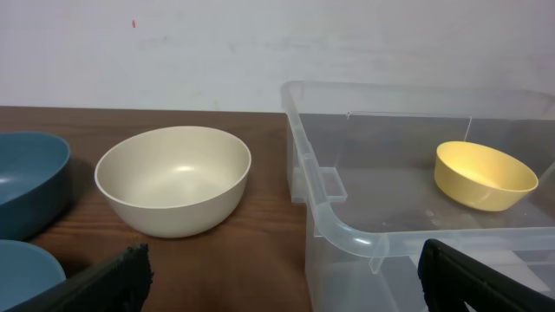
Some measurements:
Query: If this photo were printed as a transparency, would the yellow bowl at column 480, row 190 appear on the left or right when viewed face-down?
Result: Left.
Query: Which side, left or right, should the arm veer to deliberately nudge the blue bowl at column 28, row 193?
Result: Left.
